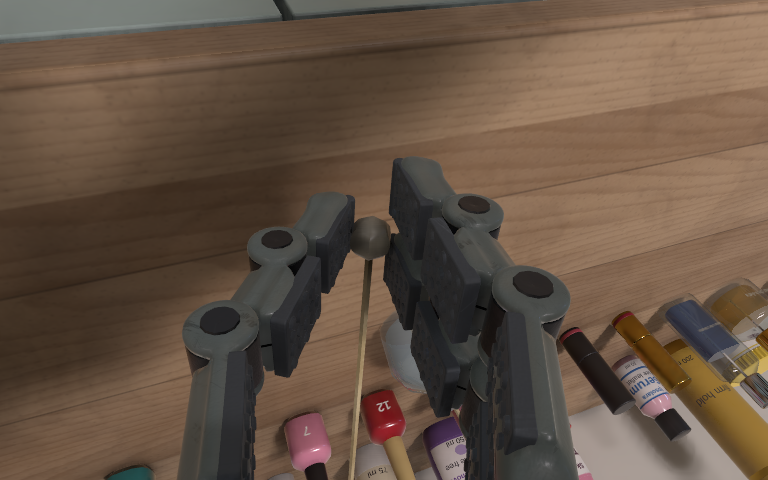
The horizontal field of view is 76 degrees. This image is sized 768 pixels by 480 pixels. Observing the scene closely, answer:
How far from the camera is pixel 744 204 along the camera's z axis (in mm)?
383

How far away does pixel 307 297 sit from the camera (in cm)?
11.1

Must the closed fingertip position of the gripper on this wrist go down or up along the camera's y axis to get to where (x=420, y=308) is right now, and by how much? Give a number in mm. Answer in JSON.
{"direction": "down", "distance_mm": 20}

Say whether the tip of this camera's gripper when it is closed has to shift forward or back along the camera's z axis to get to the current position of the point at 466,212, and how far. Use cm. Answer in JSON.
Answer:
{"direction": "back", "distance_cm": 3.1}

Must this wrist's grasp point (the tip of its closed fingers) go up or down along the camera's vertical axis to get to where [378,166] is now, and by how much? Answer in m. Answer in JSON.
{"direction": "up", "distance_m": 0.033}

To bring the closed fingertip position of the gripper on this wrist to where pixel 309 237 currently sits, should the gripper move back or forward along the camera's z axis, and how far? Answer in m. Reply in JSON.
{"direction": "back", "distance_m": 0.020}

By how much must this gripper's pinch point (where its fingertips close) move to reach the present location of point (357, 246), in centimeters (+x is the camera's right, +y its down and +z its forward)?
(-0.4, 0.4, 0.1)

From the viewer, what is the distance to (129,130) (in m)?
0.18

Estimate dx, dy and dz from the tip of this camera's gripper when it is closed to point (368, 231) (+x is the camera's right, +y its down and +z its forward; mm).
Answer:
(-1, -1, -2)

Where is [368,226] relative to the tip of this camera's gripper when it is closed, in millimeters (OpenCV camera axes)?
(-1, -2, -1)

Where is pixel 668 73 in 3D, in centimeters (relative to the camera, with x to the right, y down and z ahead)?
(14.9, -8.7, 25.6)

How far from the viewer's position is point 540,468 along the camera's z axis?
68mm

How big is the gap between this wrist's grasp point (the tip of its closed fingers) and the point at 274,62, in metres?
0.08

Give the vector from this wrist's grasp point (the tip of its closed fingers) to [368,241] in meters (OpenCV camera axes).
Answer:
(-0.001, 0.002, -0.002)

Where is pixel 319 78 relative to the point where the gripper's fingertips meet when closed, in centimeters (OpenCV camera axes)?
(-2.1, -6.1, 4.5)

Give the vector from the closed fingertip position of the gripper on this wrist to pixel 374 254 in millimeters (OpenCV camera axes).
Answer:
(1, 6, 1)

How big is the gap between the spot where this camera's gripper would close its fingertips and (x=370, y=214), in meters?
0.10
